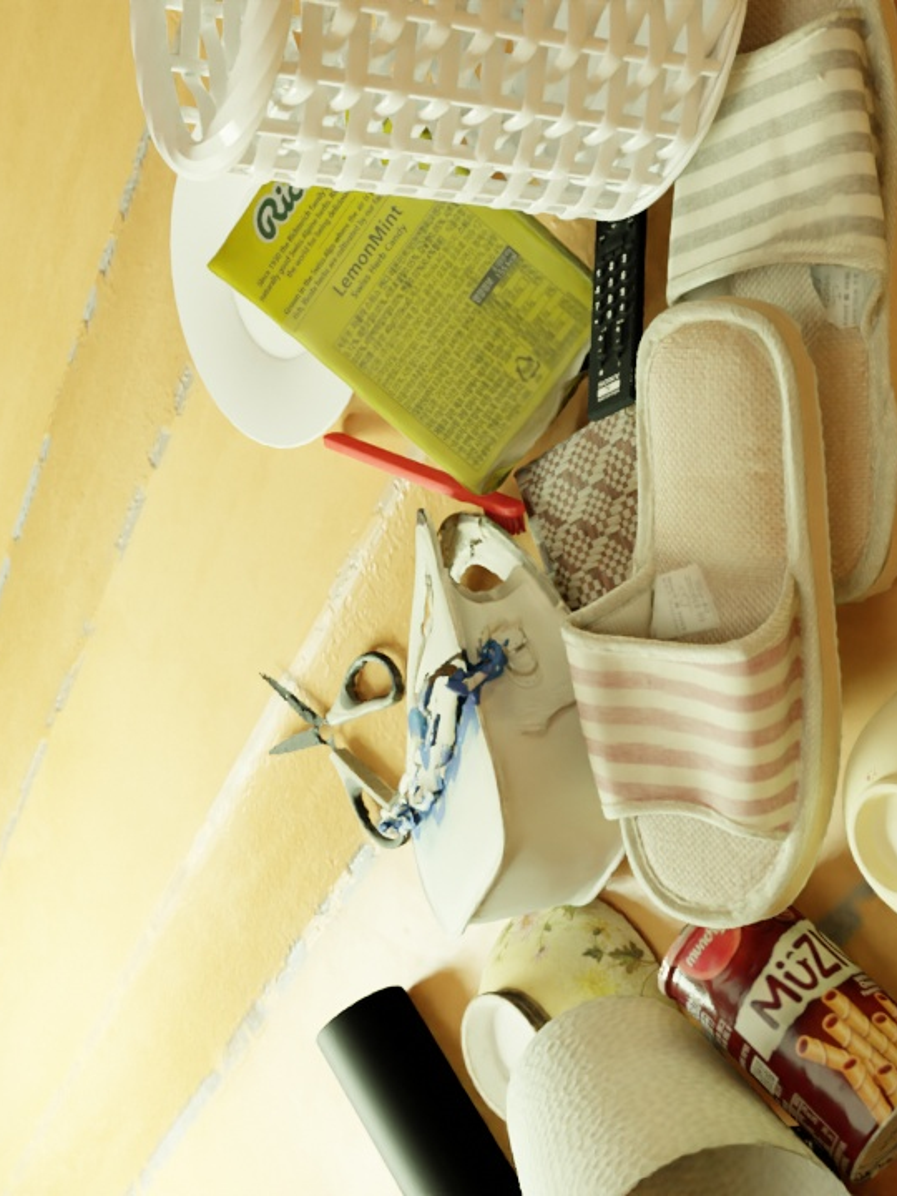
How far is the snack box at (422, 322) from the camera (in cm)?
72.4
